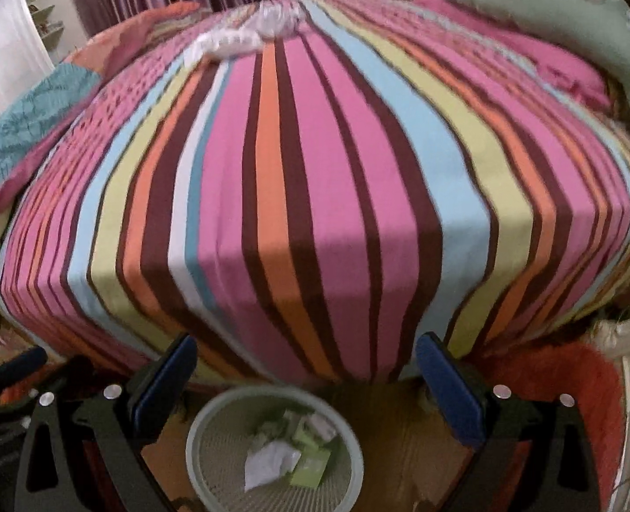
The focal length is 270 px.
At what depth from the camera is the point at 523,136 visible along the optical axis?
148mm

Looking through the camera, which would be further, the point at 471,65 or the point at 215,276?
the point at 471,65

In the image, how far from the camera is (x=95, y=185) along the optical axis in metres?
0.186

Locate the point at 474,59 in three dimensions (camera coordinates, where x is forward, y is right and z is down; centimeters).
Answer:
(22.9, 20.4, -25.0)

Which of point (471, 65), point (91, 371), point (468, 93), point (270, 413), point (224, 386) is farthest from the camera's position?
point (270, 413)

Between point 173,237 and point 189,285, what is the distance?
0.101 feet

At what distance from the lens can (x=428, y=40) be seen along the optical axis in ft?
0.878

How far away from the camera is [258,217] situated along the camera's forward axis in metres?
0.143

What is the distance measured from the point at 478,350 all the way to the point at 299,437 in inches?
13.03

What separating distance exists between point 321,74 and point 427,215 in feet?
0.585

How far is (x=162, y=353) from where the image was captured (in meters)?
0.215

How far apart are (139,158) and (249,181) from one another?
125mm

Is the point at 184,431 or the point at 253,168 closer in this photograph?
the point at 253,168

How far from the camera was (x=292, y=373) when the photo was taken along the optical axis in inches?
9.99

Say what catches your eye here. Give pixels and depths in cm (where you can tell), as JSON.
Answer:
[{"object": "mesh wastebasket", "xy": [215, 486]}, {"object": "green cartons", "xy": [312, 466], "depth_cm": 36.7}, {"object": "striped bed", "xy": [303, 190], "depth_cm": 14.6}]

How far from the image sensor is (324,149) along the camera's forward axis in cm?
15.5

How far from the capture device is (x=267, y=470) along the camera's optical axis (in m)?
0.337

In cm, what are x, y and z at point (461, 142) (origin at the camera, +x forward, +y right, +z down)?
(14.9, 9.7, -7.5)
